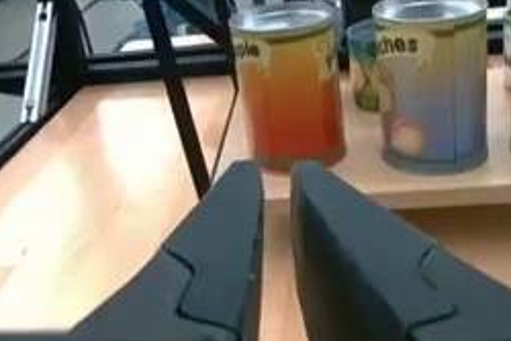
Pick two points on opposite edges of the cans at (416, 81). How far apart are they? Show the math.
True size ≈ 6.2 cm
Edge pixels: (379, 81), (485, 81)
Size in pixels = 485 - 379 = 106 px
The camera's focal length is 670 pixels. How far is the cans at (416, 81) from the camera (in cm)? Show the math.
Distance = focal length * true size / size in pixels = 670 * 6.2 / 106 = 39.2 cm
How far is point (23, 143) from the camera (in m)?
0.675
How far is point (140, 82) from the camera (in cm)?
79.5
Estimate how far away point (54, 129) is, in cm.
69.4
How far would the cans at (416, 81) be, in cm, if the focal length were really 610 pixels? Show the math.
Distance = focal length * true size / size in pixels = 610 * 6.2 / 106 = 35.7 cm
